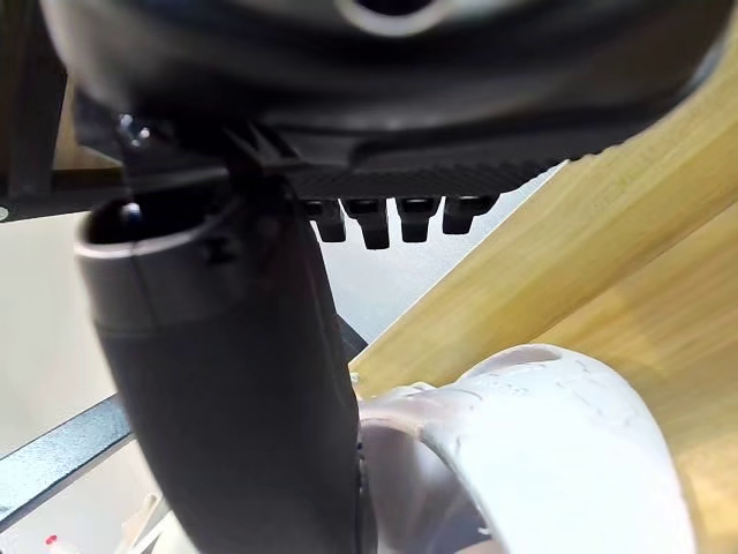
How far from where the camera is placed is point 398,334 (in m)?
0.22

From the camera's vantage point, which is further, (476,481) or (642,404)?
(642,404)

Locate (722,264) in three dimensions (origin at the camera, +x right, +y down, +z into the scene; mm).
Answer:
(130, -6, 130)

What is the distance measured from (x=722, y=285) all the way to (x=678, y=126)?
0.210ft

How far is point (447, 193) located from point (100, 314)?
0.215 ft

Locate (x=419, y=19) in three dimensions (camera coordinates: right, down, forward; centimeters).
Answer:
(0.5, -3.0, 3.9)

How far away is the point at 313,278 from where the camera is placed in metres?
0.06

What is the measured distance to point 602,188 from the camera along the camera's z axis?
15.4cm

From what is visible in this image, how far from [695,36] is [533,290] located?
15.1 cm

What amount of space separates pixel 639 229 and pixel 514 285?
5.8cm

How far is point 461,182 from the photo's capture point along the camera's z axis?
71 millimetres

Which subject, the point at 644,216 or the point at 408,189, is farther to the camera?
the point at 644,216

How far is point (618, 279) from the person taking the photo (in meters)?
0.17

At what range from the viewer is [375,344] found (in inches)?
9.12

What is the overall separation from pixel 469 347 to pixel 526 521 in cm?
13.6

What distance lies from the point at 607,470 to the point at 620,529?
0.044 feet

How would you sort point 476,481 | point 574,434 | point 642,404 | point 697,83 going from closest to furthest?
1. point 697,83
2. point 476,481
3. point 574,434
4. point 642,404

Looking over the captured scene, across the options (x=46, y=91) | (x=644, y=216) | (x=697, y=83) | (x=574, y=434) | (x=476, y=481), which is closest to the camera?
(x=697, y=83)

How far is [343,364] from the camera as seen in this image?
0.07 m

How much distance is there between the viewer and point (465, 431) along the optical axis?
0.274 ft

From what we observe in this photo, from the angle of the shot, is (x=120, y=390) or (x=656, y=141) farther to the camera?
(x=656, y=141)

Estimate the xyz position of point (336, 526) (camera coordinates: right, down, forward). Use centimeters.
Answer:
(-0.9, 5.2, 7.3)

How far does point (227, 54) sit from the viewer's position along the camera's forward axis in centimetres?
4.3
